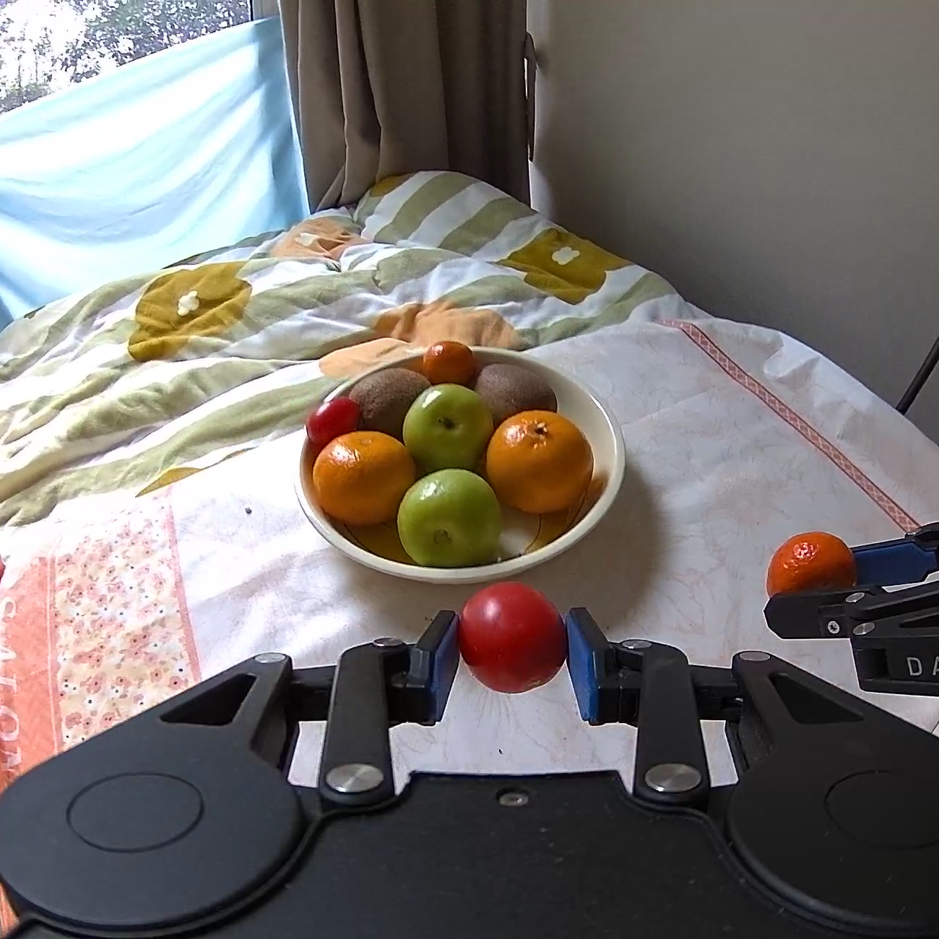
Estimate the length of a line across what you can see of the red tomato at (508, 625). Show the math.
Actual span ≈ 3.3 cm
Endpoints: (496, 583), (528, 691)
Apparent span = √((528 - 496)² + (691 - 583)²) = 113 px
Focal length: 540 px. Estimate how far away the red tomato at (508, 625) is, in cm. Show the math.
Depth = focal length · actual span / apparent span = 540 · 3.3 / 113 = 15.8 cm
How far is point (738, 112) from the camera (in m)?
0.733
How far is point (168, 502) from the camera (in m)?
0.330
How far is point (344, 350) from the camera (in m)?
0.742
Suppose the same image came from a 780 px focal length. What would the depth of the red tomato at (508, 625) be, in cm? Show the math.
Depth = focal length · actual span / apparent span = 780 · 3.3 / 113 = 22.8 cm
